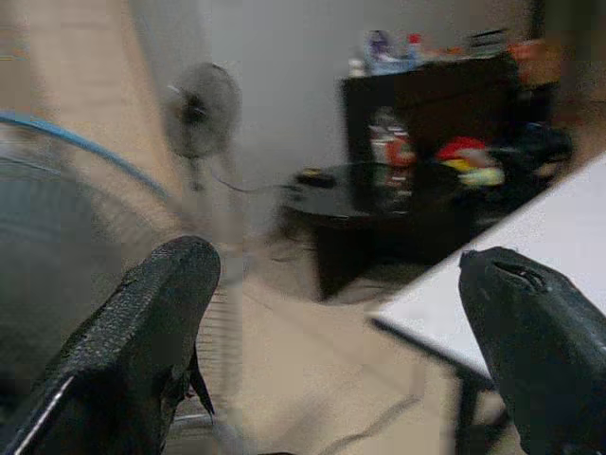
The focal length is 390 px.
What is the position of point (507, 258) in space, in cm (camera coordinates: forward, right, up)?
(8.5, 4.4, -0.6)

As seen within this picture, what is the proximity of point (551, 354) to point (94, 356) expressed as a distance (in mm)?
74

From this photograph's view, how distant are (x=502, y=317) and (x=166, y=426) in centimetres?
7.0

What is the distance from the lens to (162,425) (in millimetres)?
70

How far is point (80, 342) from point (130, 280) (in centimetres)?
1.6

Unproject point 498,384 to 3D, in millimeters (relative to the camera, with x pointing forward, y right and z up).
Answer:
(81, 40, -33)

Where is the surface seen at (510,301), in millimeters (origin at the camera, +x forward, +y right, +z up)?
(76, 40, -14)

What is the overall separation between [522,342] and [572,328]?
0.012 m

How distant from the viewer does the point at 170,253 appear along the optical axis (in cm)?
8.2

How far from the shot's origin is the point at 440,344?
12.39 inches

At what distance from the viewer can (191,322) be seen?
82mm

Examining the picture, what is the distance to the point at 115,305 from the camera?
0.066 meters

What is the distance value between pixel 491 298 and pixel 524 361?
0.048ft

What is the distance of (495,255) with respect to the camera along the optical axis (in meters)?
0.088

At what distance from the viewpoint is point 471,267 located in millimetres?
94

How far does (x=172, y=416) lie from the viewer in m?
0.075

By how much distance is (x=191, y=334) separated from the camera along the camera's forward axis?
0.269ft
